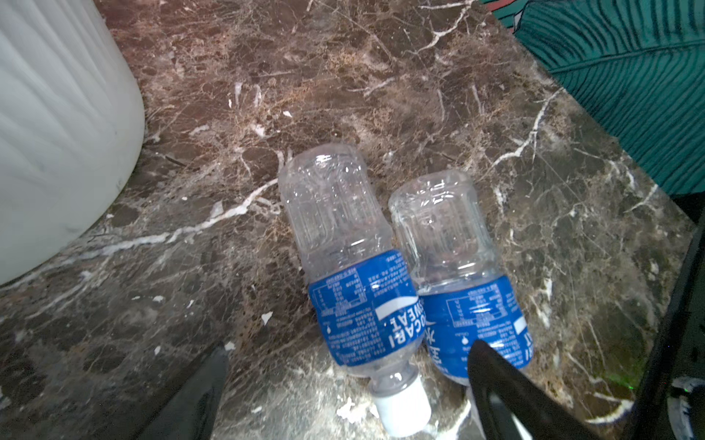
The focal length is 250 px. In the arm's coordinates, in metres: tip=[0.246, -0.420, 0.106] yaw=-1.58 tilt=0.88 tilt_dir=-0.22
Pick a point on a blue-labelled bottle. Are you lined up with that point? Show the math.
Blue-labelled bottle: pixel (365, 301)
Where the gripper would land if lowered vertically: (320, 342)
Gap right in the image ≈ 0.019 m
Gap up in the image ≈ 0.019 m
Image right, in the arm's axes = (cos(yaw), sin(yaw)) = (cos(-1.58), sin(-1.58)) = (-0.009, -1.000)
Image up, in the arm's axes = (-sin(yaw), cos(yaw)) = (1.000, -0.009)
Move = gap right × image right + gap up × image up = 0.019 × (-0.009, -1.000) + 0.019 × (1.000, -0.009) = (0.019, -0.019) m
Target = tip + move = (0.246, -0.420) + (0.019, -0.019) = (0.265, -0.439) m
Length of the move = √(0.019² + (-0.019)²) = 0.027 m
Lined up (within 0.02 m)? 0.027 ≥ 0.02, so no
